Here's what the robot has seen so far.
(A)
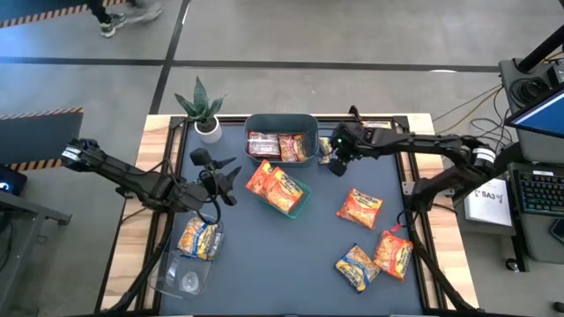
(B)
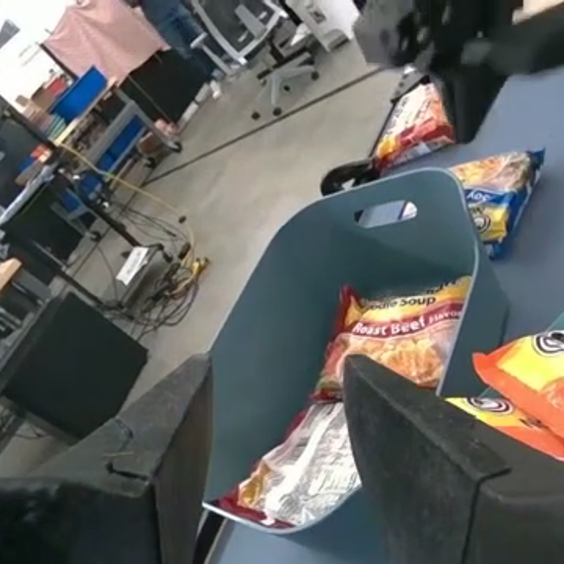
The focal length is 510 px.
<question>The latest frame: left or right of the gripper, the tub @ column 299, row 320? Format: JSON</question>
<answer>{"value": "right"}</answer>
